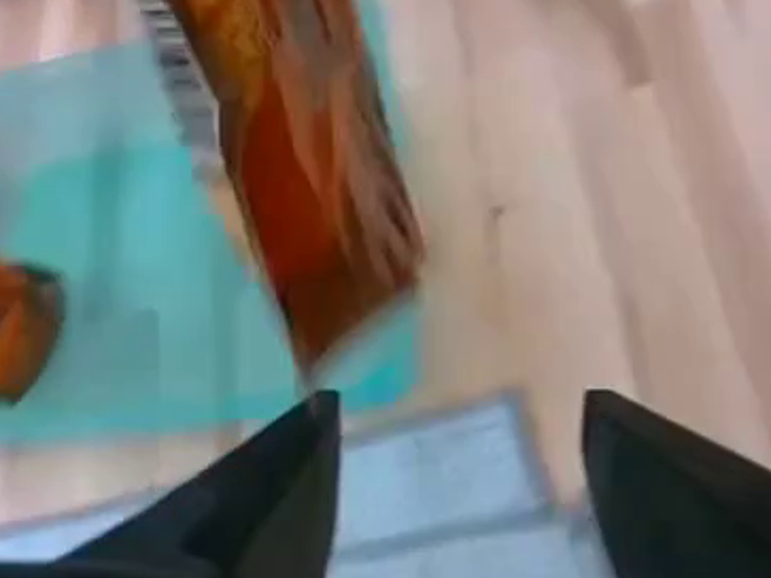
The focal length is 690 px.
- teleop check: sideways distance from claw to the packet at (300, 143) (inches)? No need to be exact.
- Left: 1 inch.
